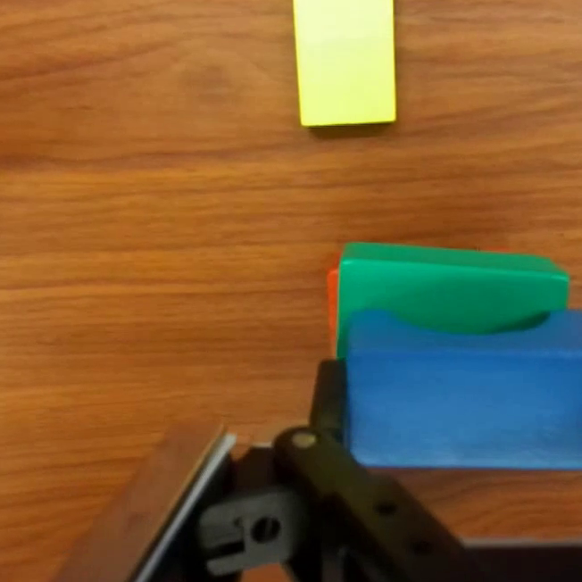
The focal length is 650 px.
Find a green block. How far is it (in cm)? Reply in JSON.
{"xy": [457, 291], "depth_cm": 17.0}
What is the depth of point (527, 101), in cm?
21.6
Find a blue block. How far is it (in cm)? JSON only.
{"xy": [465, 400], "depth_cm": 14.8}
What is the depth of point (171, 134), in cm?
22.5
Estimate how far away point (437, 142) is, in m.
0.222
